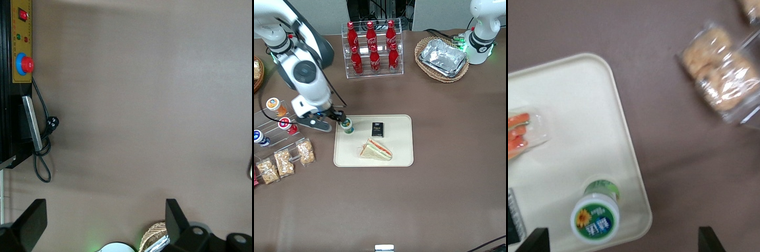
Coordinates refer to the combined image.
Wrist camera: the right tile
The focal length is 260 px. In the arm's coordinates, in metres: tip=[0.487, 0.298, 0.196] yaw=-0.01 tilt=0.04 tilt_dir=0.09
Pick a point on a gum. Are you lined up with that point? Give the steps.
Gum: pixel (595, 217)
Going straight down, the gripper lands at: (630, 162)
Gap right in the picture: about -0.036 m
Gap up in the picture: about -0.037 m
Picture right, in the arm's axes = (cos(yaw), sin(yaw)) = (cos(-0.01), sin(-0.01)) = (1.000, -0.010)
Picture up, in the arm's axes = (-sin(yaw), cos(yaw)) = (0.010, 1.000)
Move = gap right * picture right + gap up * picture up = -0.036 * (1.000, -0.010) + (-0.037) * (0.010, 1.000) = (-0.036, -0.037) m
Goal = tip + move = (0.487, 0.298) + (-0.036, -0.037) = (0.451, 0.261) m
Length of the move = sqrt((-0.036)^2 + (-0.037)^2) = 0.052 m
Lined up (within 0.02 m)? 0.052 >= 0.02, so no
